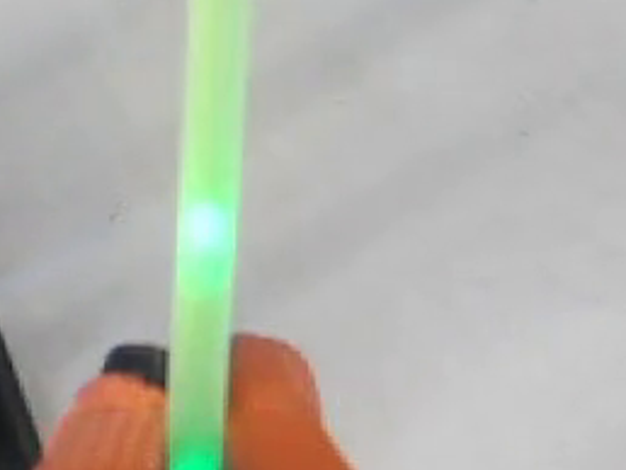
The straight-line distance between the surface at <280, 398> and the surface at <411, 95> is 45.9 centimetres.
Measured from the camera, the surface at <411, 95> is 55.4 centimetres away.
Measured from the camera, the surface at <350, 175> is 53.7 centimetres away.
